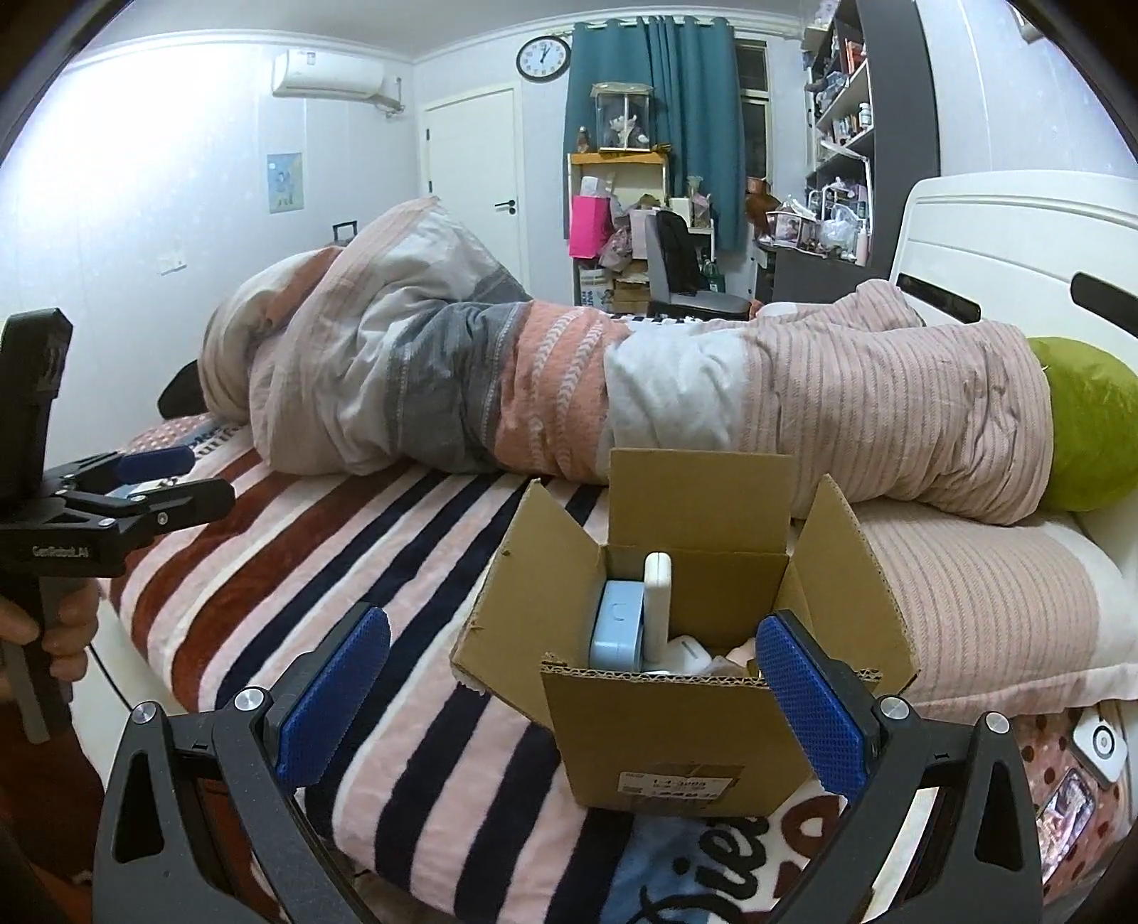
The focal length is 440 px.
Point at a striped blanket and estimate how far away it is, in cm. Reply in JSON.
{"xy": [444, 794], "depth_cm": 23.9}
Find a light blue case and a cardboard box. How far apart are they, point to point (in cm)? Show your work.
Light blue case: at (618, 633), depth ~ 27.0 cm
Cardboard box: at (669, 745), depth ~ 16.3 cm
Difference in the image plane ~ 2.1 cm
Depth difference = 27.0 - 16.3 = 10.7 cm
Total distance = sqrt(difference in the image plane**2 + depth difference**2) = sqrt(2.1**2 + 10.7**2) = 10.9 cm
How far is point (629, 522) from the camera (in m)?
0.307
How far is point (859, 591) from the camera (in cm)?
18.1
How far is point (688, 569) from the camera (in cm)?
30.7
